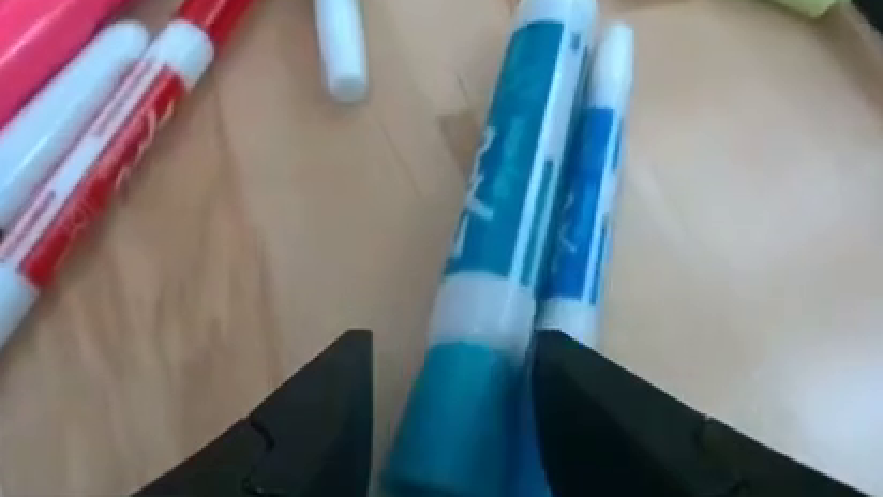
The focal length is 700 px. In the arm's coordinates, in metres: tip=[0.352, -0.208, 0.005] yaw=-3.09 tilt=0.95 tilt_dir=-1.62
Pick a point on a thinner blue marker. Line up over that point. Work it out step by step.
Thinner blue marker: at (581, 219)
Spot straight below the gripper: (458, 365)
Offset right in the picture ≈ 0.025 m
Offset up in the picture ≈ 0.030 m
Picture right, in the arm's axes = (cos(yaw), sin(yaw)) = (cos(-3.09), sin(-3.09)) = (-0.999, -0.052)
Picture up, in the arm's axes = (-sin(yaw), cos(yaw)) = (0.052, -0.999)
Move = offset right × picture right + offset up × picture up = 0.025 × (-0.999, -0.052) + 0.030 × (0.052, -0.999) = (-0.023, -0.031) m
New position = tip + move = (0.352, -0.208) + (-0.023, -0.031) = (0.329, -0.239) m
Distance to move = √((-0.023)² + (-0.031)²) = 0.039 m
Lined up before the move (within 0.02 m)? 0.039 ≥ 0.02, so no
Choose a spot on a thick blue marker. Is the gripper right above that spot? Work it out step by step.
Thick blue marker: at (487, 260)
Spot straight below the gripper: (458, 365)
Offset right in the picture ≈ 0.004 m
Offset up in the picture ≈ 0.016 m
Picture right, in the arm's axes = (cos(yaw), sin(yaw)) = (cos(-3.09), sin(-3.09)) = (-0.999, -0.052)
Picture up, in the arm's axes = (-sin(yaw), cos(yaw)) = (0.052, -0.999)
Move = offset right × picture right + offset up × picture up = 0.004 × (-0.999, -0.052) + 0.016 × (0.052, -0.999) = (-0.003, -0.016) m
New position = tip + move = (0.352, -0.208) + (-0.003, -0.016) = (0.349, -0.224) m
Distance to move = √((-0.003)² + (-0.016)²) = 0.016 m
Lined up (within 0.02 m)? 0.016 < 0.02, so yes
